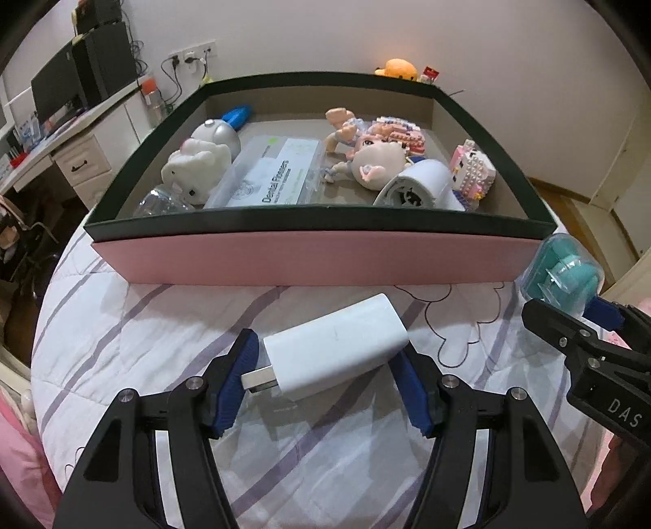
Q1. How much distance separates the camera from the spot at (331, 384)? Round it. Reply in plain English.
A1. Maybe 9 centimetres.

Q2. Judging from the image, how far is the spot at (532, 304) from the spot at (331, 384)? Round it. Reply in plain English.
A2. Roughly 12 centimetres.

Q3. Is the spot at (461, 296) or is the spot at (313, 433) the farther one from the camera? Reply in plain English.
A3. The spot at (461, 296) is the more distant one.

Q4. Given the spot at (532, 304) and the spot at (162, 111), return the one closer to the camera. Reply in plain English.
A4. Pretty sure it's the spot at (532, 304).

Q5. how about the spot at (122, 265), is it farther than 5 centimetres from the camera
A5. yep

